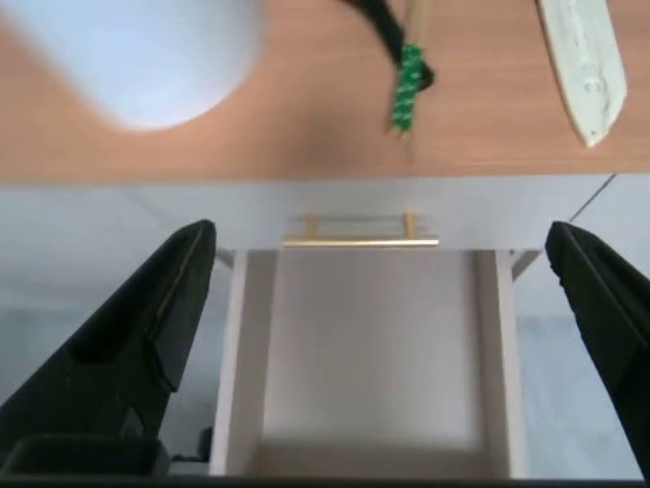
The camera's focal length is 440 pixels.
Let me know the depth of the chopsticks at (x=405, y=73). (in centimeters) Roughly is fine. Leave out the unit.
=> 30
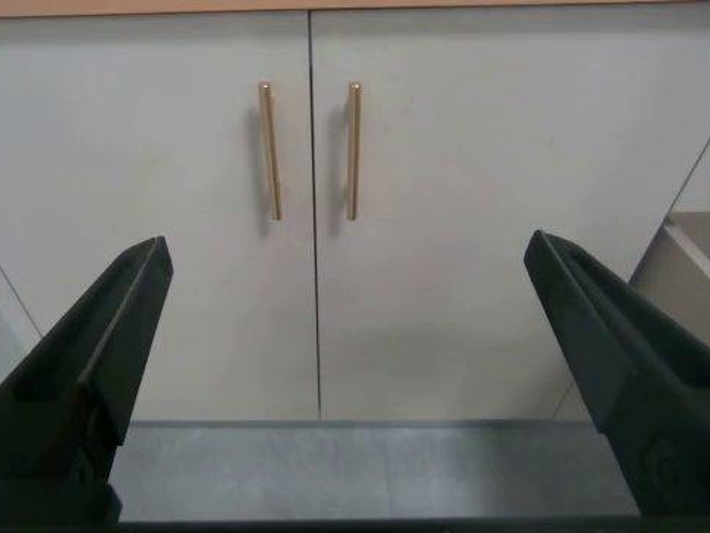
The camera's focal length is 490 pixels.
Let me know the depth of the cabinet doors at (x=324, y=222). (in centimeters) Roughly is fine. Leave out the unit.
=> 52
